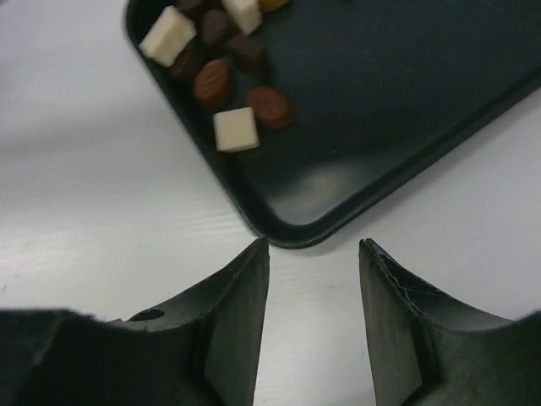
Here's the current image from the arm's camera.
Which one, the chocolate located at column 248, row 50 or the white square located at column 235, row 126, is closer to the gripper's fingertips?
the white square
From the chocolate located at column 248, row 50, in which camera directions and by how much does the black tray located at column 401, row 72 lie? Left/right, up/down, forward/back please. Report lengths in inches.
right: 4.2 inches, down: 0.5 inches, forward: 0.4 inches
